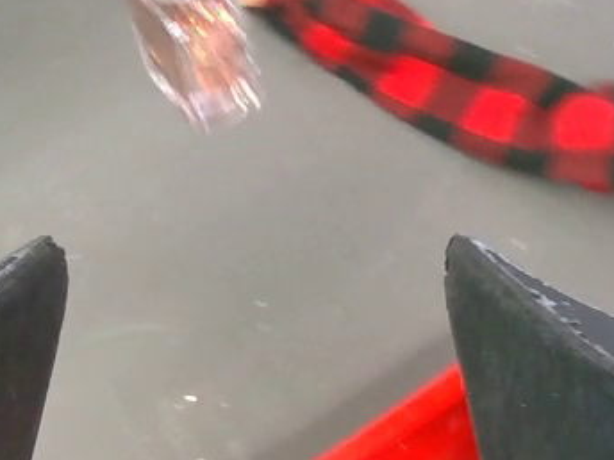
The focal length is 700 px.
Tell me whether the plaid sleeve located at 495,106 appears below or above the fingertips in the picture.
Above.
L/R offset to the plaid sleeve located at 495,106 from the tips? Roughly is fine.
18 cm right.
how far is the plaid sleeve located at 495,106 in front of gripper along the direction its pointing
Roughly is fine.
30 cm.
